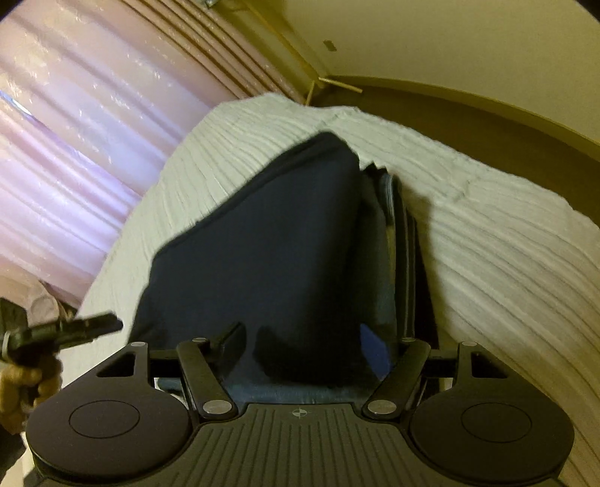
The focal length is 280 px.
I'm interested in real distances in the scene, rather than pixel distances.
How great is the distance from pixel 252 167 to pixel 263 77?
1.350 m

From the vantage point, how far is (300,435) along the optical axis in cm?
5.1

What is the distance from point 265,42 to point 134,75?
0.839 m

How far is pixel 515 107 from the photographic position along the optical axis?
29.33 inches

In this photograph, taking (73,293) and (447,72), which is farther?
(73,293)

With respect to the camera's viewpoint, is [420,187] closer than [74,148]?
Yes

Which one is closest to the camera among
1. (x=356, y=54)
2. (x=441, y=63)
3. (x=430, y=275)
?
(x=430, y=275)

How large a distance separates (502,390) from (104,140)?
1819 millimetres

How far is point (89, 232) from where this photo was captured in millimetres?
1451

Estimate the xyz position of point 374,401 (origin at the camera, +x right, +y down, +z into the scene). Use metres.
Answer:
(0.018, 0.035, 0.061)

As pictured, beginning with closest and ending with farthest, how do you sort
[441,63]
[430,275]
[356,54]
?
1. [430,275]
2. [441,63]
3. [356,54]

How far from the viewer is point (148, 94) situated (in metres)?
1.215

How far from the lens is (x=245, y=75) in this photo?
1407 mm

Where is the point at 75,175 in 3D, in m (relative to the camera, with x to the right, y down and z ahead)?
(-1.349, -0.510, 1.220)

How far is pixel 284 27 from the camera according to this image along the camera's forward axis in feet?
4.474

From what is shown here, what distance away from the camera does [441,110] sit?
1.079m

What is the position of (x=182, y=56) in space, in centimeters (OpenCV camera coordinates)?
(-66.8, -116.2, 117.7)

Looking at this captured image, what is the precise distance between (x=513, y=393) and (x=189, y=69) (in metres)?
1.785

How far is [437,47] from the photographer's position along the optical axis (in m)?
0.808

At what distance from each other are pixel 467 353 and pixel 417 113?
1.426 metres

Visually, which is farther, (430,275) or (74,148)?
(74,148)

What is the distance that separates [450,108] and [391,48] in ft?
1.377

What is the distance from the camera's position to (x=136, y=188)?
4.867 feet
